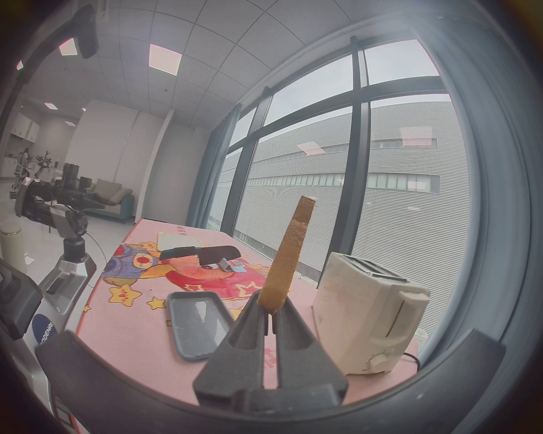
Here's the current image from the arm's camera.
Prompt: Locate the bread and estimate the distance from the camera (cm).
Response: (288, 255), 7.5 cm

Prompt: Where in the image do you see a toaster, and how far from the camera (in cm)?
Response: (364, 310), 14.9 cm

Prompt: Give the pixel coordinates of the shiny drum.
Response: No shiny drum in this image.

